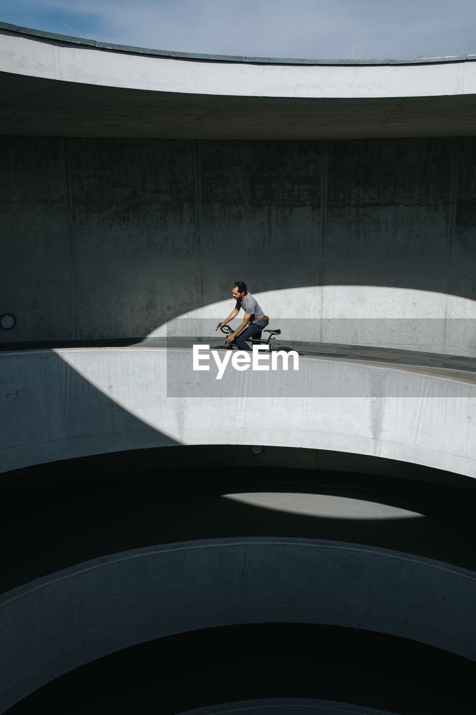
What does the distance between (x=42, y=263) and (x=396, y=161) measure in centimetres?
802

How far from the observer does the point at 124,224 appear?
12188mm

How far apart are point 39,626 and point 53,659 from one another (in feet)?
2.34

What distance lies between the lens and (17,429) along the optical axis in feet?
30.2

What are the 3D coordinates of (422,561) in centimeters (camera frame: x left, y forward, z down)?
(-328, 975, 361)

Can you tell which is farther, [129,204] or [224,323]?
[129,204]

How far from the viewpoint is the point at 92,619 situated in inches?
379

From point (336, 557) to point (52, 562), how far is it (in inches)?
203

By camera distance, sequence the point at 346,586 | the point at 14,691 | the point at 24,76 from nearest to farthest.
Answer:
the point at 24,76 → the point at 14,691 → the point at 346,586

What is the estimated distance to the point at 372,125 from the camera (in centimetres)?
1008

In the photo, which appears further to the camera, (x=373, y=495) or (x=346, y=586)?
(x=373, y=495)

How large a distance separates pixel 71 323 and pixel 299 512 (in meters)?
6.51

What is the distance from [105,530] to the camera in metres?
10.7

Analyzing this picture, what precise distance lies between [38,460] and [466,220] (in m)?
9.92

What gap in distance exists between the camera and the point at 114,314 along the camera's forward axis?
41.0 feet

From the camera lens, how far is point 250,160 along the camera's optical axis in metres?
12.2

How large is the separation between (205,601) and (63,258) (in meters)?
7.66

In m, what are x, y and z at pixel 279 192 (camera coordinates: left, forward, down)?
(-0.93, 12.33, -3.70)

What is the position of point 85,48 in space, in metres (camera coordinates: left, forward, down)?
(1.98, 7.13, -4.00)

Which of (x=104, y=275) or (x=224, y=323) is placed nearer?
(x=224, y=323)

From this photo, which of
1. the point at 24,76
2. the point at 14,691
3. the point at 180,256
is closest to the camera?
the point at 24,76

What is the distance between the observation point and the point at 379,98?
26.2 feet

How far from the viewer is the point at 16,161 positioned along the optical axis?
37.6ft
